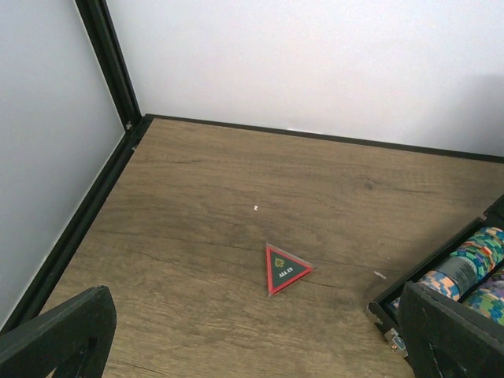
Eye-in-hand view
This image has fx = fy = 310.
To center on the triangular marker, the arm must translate right.
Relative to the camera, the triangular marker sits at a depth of 0.377m.
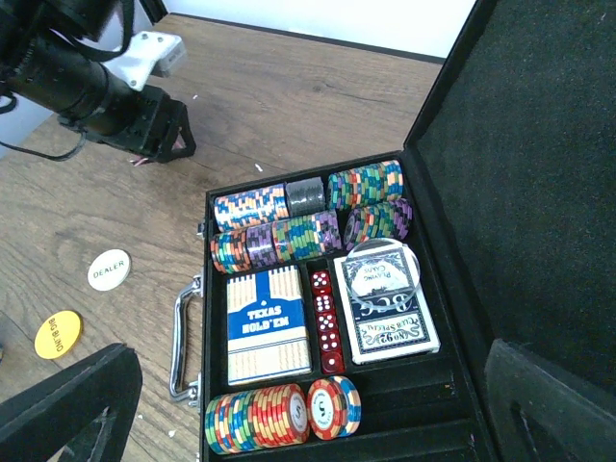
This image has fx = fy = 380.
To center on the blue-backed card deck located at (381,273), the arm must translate right.
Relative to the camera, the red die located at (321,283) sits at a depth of 0.326m.
